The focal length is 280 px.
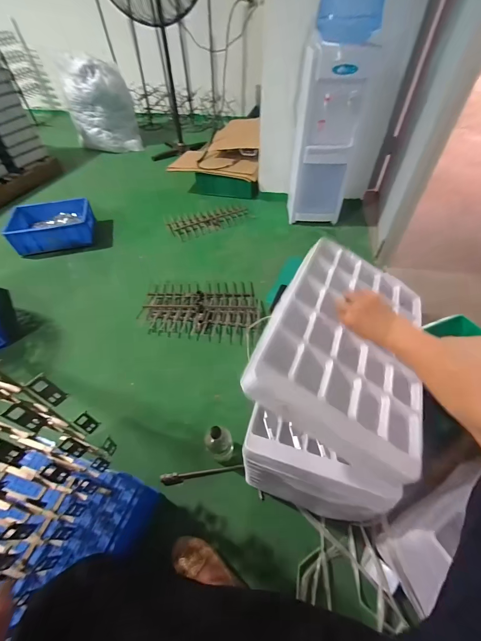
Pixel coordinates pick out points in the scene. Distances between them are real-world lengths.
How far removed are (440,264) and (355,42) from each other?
42.94 inches

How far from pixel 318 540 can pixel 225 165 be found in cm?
185.5

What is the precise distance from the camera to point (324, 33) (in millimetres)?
1057

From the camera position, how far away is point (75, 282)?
1.270m

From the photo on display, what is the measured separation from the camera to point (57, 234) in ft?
4.572

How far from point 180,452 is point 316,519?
1.379 feet

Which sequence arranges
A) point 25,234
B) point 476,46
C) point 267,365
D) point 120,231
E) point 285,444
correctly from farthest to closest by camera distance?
point 120,231 > point 25,234 > point 476,46 > point 285,444 > point 267,365

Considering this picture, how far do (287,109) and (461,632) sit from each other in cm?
185.3

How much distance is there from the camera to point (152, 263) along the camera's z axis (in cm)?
156.9

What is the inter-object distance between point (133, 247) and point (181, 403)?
0.991m

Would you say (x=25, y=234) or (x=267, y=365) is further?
(x=25, y=234)

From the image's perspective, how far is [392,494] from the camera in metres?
0.528

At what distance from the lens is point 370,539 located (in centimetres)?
68.9

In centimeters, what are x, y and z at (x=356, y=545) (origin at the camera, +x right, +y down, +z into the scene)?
(28.9, 56.0, 69.1)

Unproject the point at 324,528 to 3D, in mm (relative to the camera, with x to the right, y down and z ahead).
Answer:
(217, 537, 716)

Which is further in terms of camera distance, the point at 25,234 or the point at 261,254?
the point at 261,254

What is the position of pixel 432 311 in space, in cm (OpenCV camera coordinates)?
(99.9, -4.8, 144.5)

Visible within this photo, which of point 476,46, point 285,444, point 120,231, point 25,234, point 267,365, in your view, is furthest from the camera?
point 120,231

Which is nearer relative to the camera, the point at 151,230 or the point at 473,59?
the point at 473,59

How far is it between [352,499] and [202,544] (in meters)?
0.399

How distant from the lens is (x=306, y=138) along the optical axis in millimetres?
1289

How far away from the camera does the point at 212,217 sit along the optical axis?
167.1 centimetres

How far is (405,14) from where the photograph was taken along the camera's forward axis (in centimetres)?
104.0
